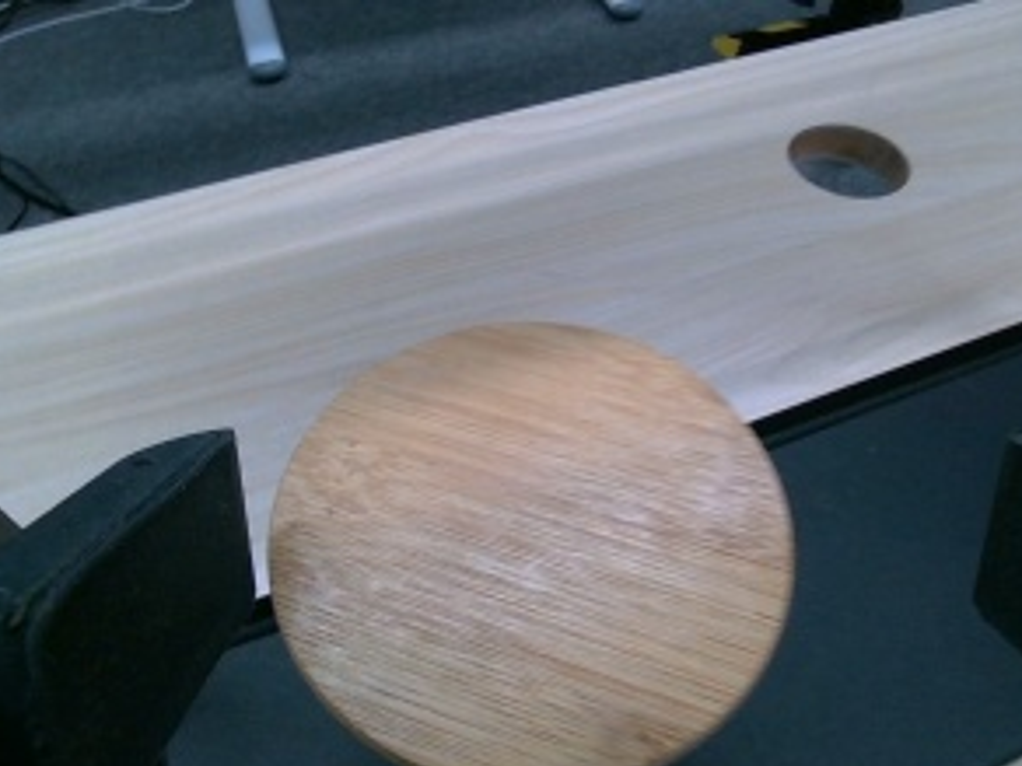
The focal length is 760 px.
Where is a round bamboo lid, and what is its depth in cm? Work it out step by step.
Position in the image: (533, 557)
Edge pixels: (271, 561), (792, 561)
Apparent size = 792 - 271 = 521 px
Real size: about 6.6 cm
Depth = focal length * real size / apparent size = 760 * 6.6 / 521 = 9.6 cm
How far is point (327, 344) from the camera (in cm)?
25.5
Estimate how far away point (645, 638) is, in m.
0.092
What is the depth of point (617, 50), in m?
1.553
